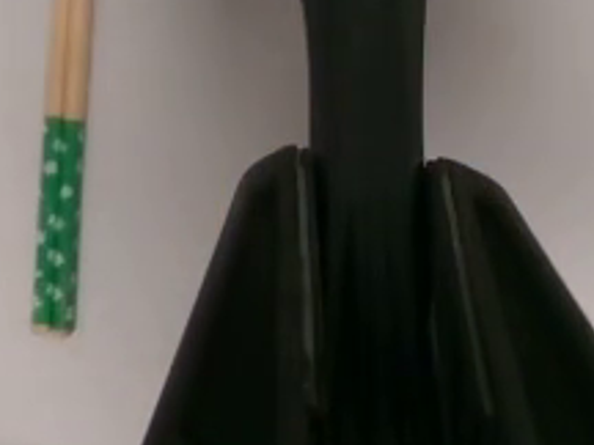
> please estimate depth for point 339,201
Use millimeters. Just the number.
139
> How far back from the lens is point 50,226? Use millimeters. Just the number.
328
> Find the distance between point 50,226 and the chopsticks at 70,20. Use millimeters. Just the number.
76
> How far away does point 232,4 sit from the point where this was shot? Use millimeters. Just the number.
330
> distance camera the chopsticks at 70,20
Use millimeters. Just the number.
329
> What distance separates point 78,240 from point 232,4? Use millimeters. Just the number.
103
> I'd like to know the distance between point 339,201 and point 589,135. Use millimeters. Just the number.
202
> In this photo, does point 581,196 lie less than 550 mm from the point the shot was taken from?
Yes
